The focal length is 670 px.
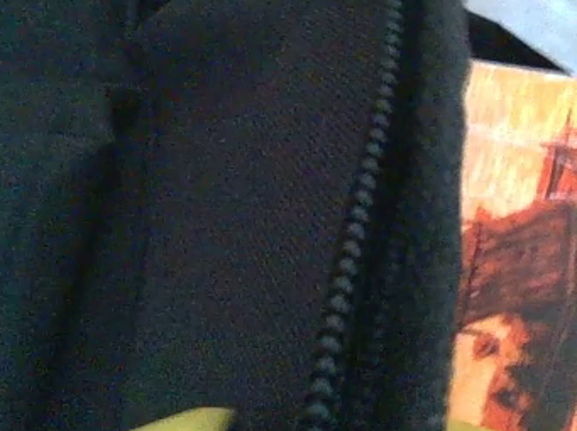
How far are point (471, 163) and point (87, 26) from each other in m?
0.22

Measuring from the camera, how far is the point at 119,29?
28.9cm

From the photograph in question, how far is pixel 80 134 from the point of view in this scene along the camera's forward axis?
25.7cm

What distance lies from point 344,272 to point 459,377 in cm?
5.3

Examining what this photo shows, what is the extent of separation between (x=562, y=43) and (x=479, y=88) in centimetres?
26.9

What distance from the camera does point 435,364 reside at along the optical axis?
7.1cm

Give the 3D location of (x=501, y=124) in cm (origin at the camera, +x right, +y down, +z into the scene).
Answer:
(4.1, -1.7, 12.5)

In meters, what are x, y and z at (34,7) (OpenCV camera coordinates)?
(-0.112, -0.092, 0.297)

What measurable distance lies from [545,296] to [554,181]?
0.02 m

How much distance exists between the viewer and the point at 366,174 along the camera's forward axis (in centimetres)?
8.0

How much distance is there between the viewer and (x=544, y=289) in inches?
4.66

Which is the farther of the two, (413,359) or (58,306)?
(58,306)

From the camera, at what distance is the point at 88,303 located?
9.25 inches

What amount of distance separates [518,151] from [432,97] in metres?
0.05

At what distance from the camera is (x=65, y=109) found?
267 mm

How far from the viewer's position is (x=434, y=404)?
69 millimetres

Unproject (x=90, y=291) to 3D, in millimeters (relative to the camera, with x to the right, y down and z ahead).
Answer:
(-69, 27, 236)

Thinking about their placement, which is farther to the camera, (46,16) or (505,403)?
(46,16)

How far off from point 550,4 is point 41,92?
273mm

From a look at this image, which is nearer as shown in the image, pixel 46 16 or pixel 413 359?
pixel 413 359

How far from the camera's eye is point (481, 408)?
116mm

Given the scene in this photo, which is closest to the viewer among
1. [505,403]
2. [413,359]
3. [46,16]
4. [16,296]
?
[413,359]

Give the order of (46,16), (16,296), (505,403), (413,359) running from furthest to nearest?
(46,16), (16,296), (505,403), (413,359)
